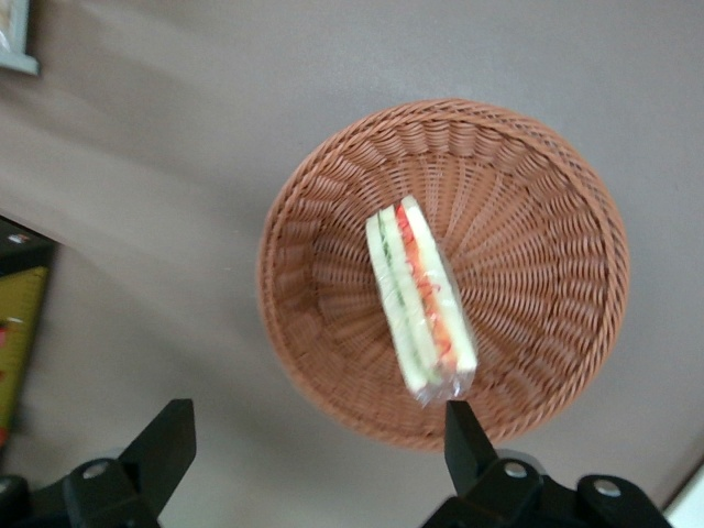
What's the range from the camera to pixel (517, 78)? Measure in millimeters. It's roughly 348 millimeters from the lens.
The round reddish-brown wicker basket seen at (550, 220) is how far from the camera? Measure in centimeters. 35.8 centimeters from the camera.
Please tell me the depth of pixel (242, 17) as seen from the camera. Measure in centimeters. The camera is 36.0 centimeters from pixel (242, 17).
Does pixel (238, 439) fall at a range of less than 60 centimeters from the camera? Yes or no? yes
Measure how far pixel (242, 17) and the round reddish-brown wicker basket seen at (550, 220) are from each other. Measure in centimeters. About 31.3 centimeters apart.
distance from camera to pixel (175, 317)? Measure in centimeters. It's roughly 43.4 centimeters from the lens.
